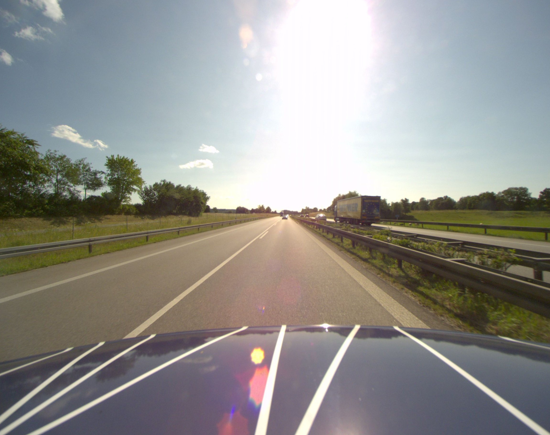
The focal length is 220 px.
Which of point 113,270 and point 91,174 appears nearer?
point 113,270

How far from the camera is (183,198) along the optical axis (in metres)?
72.7

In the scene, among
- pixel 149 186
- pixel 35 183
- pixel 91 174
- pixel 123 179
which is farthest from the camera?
pixel 149 186

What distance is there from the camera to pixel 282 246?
11.1 metres

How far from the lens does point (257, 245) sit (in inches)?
461

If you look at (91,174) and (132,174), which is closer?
(91,174)

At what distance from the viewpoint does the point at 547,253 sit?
877 cm

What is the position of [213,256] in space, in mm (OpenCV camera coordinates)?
(-2481, 1613, 9073)

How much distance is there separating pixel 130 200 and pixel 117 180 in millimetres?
5027

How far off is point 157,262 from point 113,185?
4486 cm

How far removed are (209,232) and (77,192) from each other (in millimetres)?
30047

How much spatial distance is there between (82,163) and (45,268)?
41758mm

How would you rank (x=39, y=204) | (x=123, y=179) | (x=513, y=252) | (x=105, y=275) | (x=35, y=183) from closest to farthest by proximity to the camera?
1. (x=105, y=275)
2. (x=513, y=252)
3. (x=35, y=183)
4. (x=39, y=204)
5. (x=123, y=179)

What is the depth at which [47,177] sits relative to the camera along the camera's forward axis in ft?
110

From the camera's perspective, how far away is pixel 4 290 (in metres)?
5.84

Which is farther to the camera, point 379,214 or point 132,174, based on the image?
point 132,174

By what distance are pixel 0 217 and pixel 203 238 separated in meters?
29.0

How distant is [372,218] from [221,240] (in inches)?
756

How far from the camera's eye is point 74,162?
38238 mm

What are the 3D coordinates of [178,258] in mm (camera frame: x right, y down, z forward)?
(-3822, 1654, 8933)

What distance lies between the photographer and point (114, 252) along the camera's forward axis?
10952 mm

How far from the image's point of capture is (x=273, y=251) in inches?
388

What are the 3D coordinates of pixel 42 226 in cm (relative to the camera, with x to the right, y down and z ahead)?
(-3056, 115, 3024)
